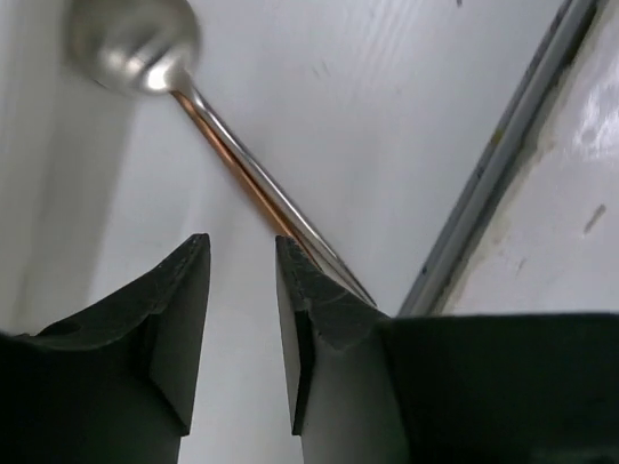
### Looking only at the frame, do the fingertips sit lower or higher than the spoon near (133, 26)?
The fingertips are lower in the frame.

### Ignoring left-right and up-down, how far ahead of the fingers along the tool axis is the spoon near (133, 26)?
Approximately 9.3 centimeters.

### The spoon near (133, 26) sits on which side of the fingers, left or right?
It's left for the spoon near (133, 26).

